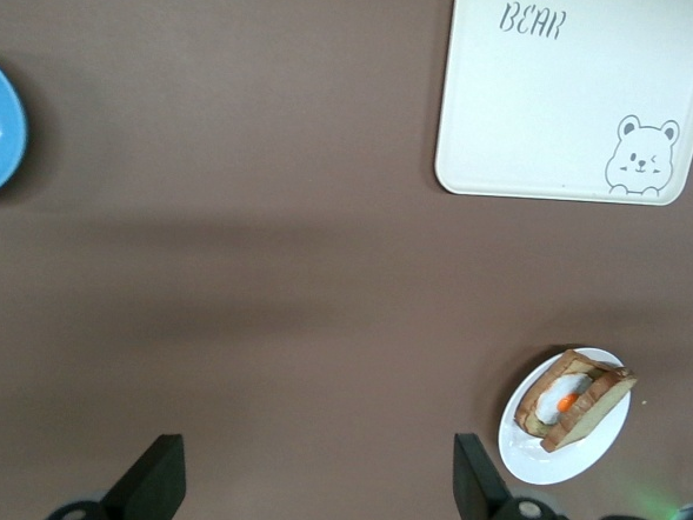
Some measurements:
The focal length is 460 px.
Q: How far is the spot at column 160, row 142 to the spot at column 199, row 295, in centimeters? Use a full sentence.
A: The real-world distance between the spot at column 160, row 142 and the spot at column 199, row 295 is approximately 15.8 cm.
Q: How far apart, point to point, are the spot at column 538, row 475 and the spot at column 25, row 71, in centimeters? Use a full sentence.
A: A straight line from the spot at column 538, row 475 to the spot at column 25, row 71 would be 78.1 cm long.
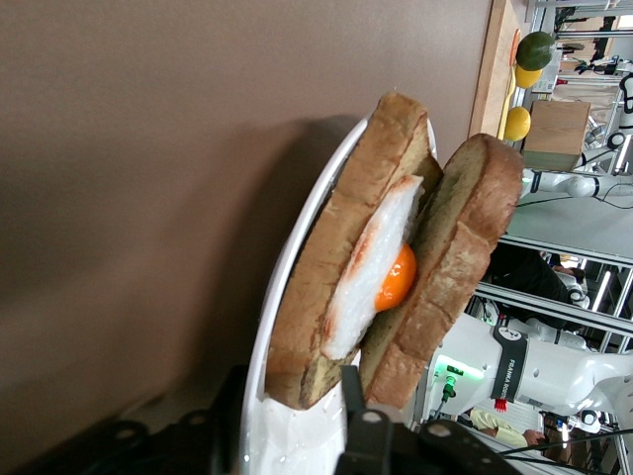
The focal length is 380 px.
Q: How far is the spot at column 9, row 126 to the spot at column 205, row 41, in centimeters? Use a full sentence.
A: The real-world distance between the spot at column 9, row 126 and the spot at column 205, row 41 is approximately 5.9 cm.
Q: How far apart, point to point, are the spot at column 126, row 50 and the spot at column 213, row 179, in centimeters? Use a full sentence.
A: A straight line from the spot at column 126, row 50 to the spot at column 213, row 179 would be 4.5 cm long.
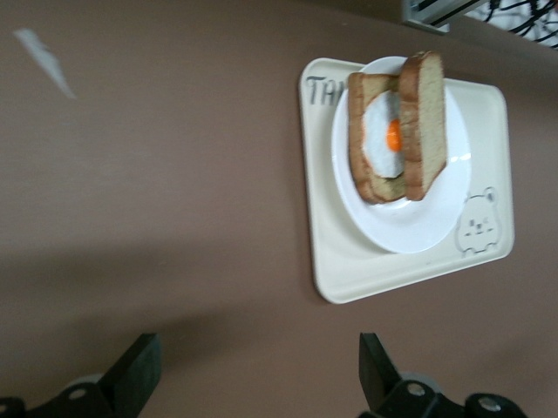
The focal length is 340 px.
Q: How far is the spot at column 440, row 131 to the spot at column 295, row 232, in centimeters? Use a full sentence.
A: The real-world distance between the spot at column 440, row 131 and the spot at column 295, row 232 is approximately 20.5 cm.
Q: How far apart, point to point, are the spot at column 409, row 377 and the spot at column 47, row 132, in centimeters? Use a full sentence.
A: A straight line from the spot at column 409, row 377 to the spot at column 47, row 132 would be 46.9 cm long.
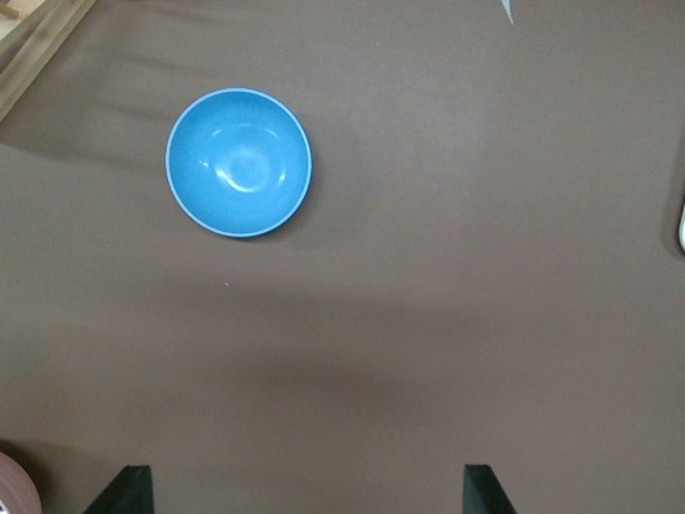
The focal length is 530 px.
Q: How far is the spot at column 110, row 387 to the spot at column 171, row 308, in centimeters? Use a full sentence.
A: The real-world distance between the spot at column 110, row 387 and the spot at column 171, row 308 is approximately 11.4 cm.
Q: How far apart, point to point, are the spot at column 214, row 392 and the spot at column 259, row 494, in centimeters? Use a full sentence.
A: A straight line from the spot at column 214, row 392 to the spot at column 259, row 494 would be 12.9 cm long.
